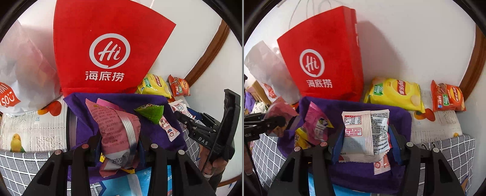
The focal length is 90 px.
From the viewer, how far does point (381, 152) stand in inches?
3.65

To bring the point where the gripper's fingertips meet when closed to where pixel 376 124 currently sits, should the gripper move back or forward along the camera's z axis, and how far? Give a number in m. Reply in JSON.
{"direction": "back", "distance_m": 0.019}

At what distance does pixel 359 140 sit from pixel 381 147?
0.025 metres

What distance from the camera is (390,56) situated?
26.7 centimetres

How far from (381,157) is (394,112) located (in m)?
0.158

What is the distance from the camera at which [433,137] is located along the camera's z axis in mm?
198

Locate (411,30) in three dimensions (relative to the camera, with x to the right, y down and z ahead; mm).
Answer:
(132, -213, 186)

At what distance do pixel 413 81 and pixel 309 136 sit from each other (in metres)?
0.386

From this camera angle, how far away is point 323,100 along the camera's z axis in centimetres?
27.0

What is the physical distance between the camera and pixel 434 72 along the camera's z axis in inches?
10.67

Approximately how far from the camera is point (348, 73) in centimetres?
20.2

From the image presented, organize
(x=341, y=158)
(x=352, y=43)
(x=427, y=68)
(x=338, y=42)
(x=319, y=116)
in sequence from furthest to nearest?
(x=427, y=68), (x=319, y=116), (x=352, y=43), (x=338, y=42), (x=341, y=158)

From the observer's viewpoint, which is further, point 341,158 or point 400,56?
point 400,56

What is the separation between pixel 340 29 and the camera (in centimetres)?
12.6

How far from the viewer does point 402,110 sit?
0.755 feet

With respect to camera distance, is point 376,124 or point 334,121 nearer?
point 376,124

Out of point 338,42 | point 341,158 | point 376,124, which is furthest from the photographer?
point 338,42

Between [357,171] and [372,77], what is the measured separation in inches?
11.76

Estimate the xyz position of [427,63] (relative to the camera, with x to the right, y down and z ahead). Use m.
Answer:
(0.214, -0.138, 0.254)

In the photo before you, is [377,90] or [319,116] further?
[377,90]

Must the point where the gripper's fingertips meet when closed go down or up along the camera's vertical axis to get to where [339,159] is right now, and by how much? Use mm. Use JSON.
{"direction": "down", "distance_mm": 27}

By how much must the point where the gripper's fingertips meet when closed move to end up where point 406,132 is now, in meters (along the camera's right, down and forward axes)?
(0.092, 0.033, 0.065)

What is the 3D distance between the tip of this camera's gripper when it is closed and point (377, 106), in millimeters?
124

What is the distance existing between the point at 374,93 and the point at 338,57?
0.453 feet

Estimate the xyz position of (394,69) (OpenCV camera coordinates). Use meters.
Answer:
(0.094, -0.116, 0.301)

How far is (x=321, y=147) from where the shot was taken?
0.225ft

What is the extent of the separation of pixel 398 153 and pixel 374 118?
2.15 inches
